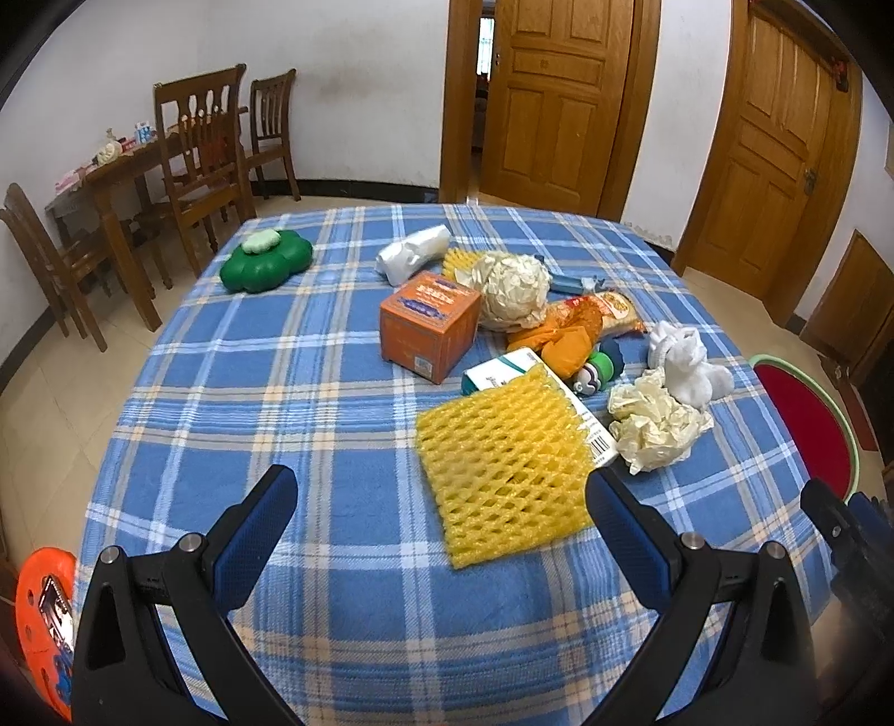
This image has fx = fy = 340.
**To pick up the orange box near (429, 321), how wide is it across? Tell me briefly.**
A grasp on the orange box near (429, 321) requires a jaw opening of about 2.5 in.

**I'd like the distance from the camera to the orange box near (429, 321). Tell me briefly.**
The orange box near (429, 321) sits 7.4 in from the camera.

